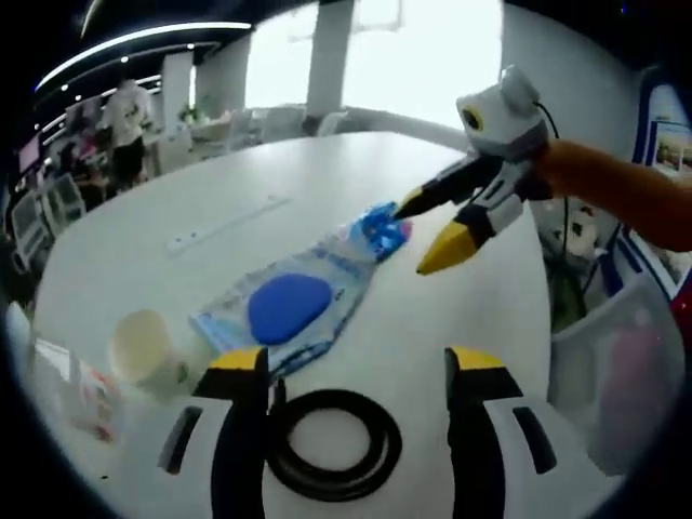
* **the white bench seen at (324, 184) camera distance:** 0.580 metres.
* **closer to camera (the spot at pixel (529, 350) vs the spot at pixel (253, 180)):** The spot at pixel (529, 350).
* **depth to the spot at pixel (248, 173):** 0.617 metres.
